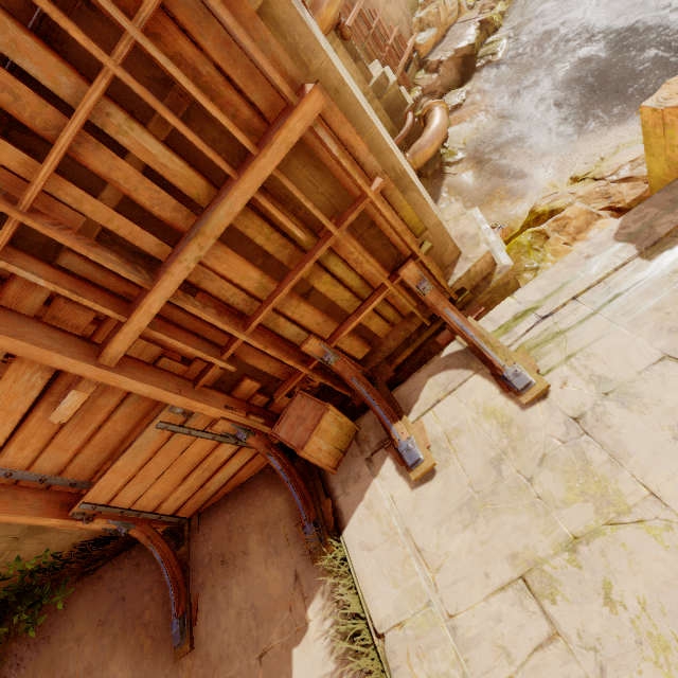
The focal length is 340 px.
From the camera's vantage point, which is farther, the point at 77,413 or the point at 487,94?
the point at 487,94

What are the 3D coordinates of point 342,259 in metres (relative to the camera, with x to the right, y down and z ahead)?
(0.04, -0.82, 3.48)

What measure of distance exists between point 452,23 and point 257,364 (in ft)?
43.8

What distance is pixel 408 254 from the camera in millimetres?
3598

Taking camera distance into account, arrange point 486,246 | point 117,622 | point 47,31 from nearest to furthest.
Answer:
point 47,31 < point 486,246 < point 117,622

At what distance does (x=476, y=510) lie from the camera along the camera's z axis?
2.90 m

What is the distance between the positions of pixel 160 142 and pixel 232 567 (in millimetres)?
4151

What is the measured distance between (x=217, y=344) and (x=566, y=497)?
3.39m

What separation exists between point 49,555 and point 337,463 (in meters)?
4.28

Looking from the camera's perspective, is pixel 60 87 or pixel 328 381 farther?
pixel 328 381

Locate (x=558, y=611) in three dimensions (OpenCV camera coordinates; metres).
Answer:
(1.50, 1.87, 2.32)

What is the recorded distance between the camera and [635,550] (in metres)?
2.29

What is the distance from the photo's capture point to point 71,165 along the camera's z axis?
2.32m

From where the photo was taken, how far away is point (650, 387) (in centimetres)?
273

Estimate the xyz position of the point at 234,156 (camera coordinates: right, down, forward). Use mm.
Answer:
(-807, -1414, 2623)

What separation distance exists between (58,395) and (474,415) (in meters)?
3.91

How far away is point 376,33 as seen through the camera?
917 cm

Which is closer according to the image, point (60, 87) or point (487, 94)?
point (60, 87)

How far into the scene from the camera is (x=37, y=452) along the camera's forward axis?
3.39 metres

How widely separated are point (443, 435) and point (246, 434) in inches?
82.3

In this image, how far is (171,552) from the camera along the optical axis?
408 cm

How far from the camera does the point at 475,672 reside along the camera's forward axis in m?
2.36

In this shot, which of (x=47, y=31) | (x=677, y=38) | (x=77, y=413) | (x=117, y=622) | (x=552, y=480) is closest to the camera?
(x=47, y=31)
